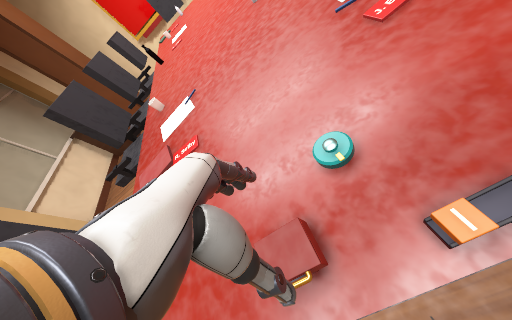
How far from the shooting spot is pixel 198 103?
1.141 m

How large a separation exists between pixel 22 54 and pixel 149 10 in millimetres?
2447

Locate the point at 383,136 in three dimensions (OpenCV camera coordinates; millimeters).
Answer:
(302, -56, 439)

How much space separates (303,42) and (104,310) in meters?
0.954

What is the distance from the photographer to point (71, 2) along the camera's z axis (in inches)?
147.29

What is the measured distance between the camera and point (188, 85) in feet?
4.579

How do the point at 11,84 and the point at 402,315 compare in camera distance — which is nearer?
the point at 402,315

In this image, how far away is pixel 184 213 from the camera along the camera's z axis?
84 millimetres

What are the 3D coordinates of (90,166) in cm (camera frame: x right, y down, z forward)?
(-329.5, 12.9, 369.4)

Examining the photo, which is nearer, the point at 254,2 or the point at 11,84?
the point at 254,2

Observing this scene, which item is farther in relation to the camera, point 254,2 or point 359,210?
point 254,2

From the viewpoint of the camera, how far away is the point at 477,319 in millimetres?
700

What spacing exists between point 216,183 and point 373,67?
2.047 feet

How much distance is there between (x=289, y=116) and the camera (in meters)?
0.646

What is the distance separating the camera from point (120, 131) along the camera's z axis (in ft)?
5.834

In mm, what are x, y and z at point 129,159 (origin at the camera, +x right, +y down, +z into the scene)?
(-1244, -5, 1824)

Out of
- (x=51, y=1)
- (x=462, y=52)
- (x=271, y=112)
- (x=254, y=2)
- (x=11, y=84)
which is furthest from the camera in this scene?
(x=51, y=1)

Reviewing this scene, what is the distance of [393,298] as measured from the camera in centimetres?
31.4

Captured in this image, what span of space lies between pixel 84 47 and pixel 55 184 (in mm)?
3283

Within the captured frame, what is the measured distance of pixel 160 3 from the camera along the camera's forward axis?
147.12 inches

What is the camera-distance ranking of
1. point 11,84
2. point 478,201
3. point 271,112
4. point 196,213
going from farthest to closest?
point 11,84 > point 271,112 > point 478,201 > point 196,213

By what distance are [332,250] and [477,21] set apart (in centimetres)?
62.7

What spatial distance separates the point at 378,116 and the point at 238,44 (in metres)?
1.053
